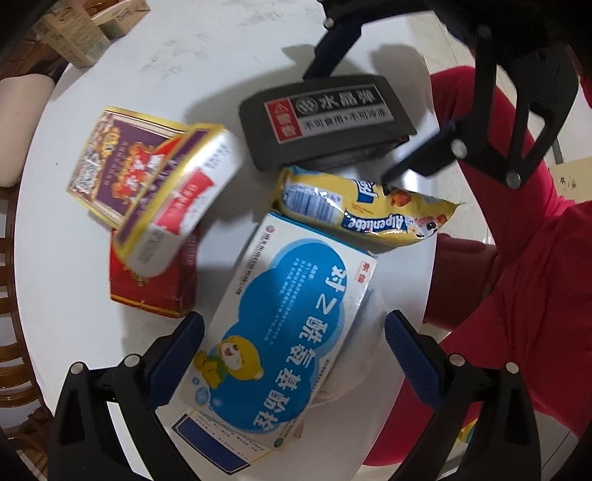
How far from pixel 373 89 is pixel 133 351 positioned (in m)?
0.247

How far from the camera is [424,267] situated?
0.143m

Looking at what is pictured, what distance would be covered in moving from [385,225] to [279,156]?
6.4 cm

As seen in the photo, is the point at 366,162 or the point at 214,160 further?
the point at 366,162

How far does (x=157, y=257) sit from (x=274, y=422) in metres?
0.090

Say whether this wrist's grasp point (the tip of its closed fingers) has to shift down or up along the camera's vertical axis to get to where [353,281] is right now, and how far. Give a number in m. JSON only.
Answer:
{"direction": "up", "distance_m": 0.020}

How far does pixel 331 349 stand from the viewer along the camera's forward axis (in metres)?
0.095

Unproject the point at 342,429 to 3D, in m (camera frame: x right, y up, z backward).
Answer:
(0.041, -0.152, -0.143)

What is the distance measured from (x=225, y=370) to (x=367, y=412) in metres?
0.130

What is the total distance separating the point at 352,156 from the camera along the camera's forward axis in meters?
0.117

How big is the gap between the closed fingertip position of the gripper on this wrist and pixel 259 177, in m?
0.081

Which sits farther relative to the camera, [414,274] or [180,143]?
[414,274]

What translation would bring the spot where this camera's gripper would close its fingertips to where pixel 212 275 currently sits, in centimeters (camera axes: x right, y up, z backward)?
(-5.0, 1.9, -0.2)

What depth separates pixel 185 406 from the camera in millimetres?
133

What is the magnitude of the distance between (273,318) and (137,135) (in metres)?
0.115

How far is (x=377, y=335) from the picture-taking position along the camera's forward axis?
4.40 inches

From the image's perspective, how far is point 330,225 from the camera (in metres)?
0.110

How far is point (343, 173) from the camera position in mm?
134

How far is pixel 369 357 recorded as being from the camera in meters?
0.109

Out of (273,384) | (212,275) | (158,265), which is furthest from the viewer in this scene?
(212,275)

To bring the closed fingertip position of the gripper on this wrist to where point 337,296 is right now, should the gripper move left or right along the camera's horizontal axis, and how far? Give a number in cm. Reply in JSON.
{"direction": "right", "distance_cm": 2.0}

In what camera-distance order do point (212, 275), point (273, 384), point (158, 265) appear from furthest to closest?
point (212, 275) > point (273, 384) > point (158, 265)

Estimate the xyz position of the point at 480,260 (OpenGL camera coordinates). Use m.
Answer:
(0.435, -0.027, -0.400)

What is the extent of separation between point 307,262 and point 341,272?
1.6 cm

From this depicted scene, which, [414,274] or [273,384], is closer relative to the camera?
[273,384]

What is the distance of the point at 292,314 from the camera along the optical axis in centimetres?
9.8

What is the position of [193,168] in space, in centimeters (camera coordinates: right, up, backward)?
(-3.5, 2.8, -7.0)
